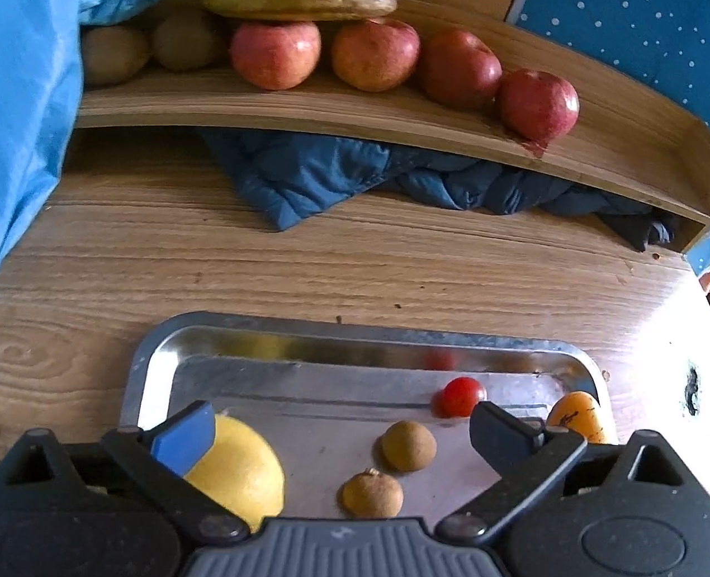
The spot at (245, 392) appears at a camera distance of 21.7 cm.
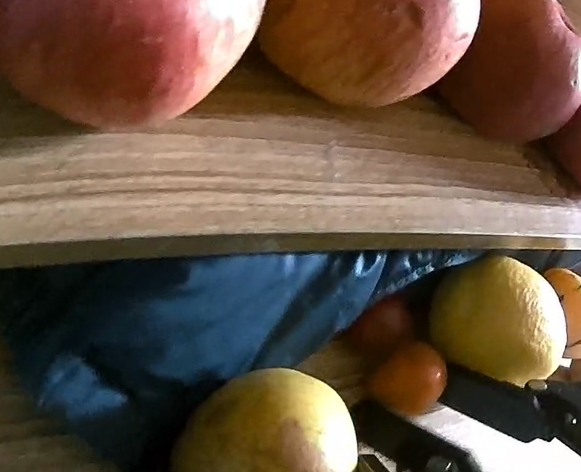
The spot at (308, 452) appears at a camera distance of 11.8 cm.
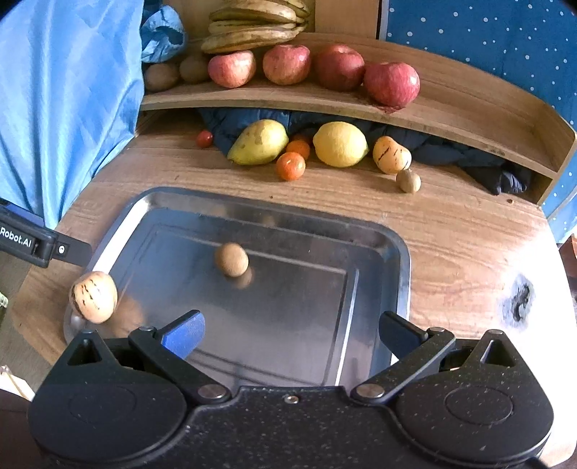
The spot at (101, 68) appears at a camera distance of 25.1 cm.
